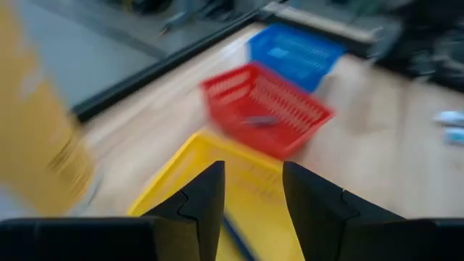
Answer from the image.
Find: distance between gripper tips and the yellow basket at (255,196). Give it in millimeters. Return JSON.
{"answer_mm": 161}
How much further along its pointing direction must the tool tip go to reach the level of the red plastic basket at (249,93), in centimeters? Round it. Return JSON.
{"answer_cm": 29}
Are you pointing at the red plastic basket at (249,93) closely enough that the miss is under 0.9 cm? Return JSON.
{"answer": false}
